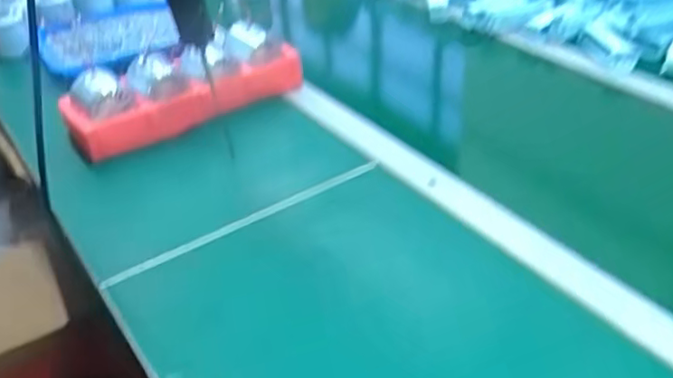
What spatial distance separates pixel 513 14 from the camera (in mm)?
971

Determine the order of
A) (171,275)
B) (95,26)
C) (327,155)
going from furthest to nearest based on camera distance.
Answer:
(95,26) → (327,155) → (171,275)

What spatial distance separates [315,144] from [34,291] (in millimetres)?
362

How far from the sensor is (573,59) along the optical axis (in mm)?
889

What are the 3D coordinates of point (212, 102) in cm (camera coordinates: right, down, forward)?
(-15.1, -10.5, 76.8)

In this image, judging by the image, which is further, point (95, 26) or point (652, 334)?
point (95, 26)

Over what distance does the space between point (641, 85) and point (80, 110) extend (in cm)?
71.5

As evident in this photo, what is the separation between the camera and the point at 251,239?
57.6 centimetres

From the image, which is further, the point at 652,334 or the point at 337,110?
the point at 337,110

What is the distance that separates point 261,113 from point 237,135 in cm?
4.4

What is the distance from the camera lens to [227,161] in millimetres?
690

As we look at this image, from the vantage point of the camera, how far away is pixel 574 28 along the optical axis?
35.60 inches

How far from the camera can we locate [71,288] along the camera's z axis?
0.729m

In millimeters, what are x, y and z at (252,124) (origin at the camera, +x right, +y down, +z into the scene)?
(-94, -73, 712)

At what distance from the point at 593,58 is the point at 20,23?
2.661 feet

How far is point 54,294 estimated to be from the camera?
0.716 m

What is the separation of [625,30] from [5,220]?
36.57 inches

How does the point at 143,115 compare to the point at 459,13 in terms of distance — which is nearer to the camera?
the point at 143,115

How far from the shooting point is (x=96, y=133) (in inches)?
27.20

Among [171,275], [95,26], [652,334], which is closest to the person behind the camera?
[652,334]

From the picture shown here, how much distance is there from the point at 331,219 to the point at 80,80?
344 millimetres

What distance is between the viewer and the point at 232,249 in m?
0.570

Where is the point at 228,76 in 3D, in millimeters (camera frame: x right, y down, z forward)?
(-128, -134, 749)
